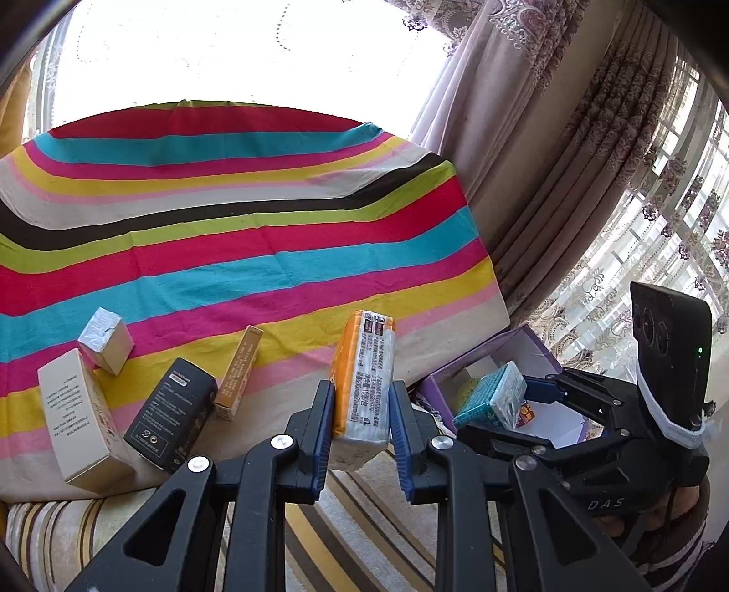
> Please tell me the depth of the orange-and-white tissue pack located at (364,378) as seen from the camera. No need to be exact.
It's roughly 0.12 m from the lens.
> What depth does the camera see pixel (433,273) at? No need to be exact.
0.46 m from the camera.
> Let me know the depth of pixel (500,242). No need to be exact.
It's about 1.01 m away.
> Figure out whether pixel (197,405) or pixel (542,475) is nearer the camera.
I'd say pixel (542,475).
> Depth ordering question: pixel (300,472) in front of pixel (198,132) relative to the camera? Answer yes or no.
Yes
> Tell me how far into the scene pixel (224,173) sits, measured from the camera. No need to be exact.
Maybe 0.45 m.
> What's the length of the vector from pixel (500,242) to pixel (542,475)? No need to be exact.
Close to 1.13 m.
